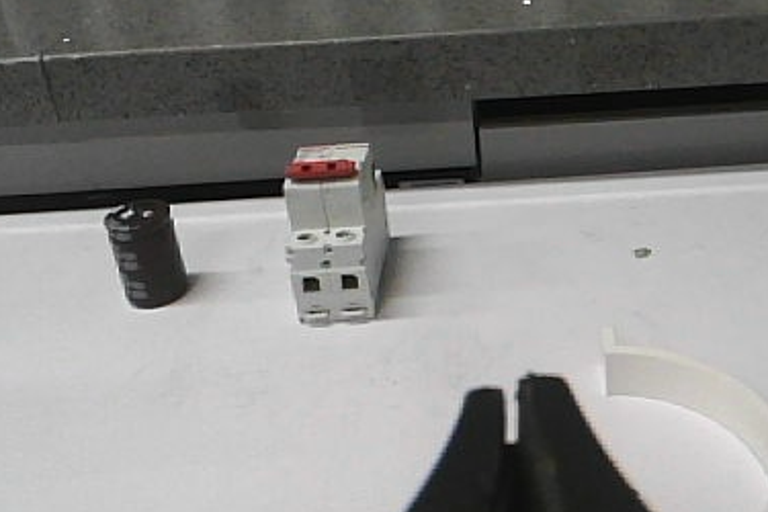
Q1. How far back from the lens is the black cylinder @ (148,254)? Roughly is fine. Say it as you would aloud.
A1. Forty-eight centimetres.

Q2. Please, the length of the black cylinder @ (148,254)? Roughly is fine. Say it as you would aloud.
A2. Five centimetres.

